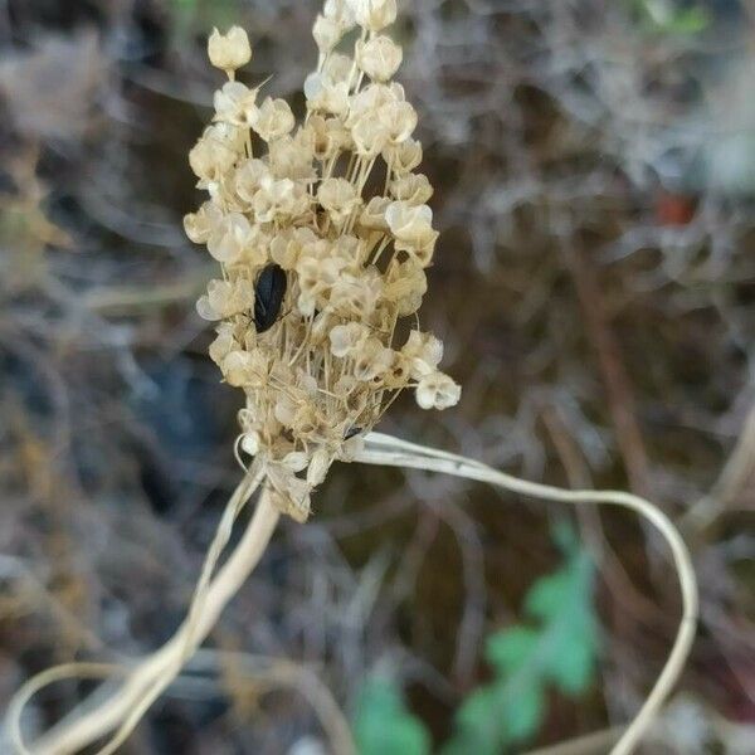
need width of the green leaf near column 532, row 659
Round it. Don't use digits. two centimetres
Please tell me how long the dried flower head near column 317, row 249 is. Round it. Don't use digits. five centimetres
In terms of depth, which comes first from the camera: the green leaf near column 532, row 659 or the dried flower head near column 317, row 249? the dried flower head
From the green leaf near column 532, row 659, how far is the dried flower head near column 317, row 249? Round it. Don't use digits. thirteen centimetres
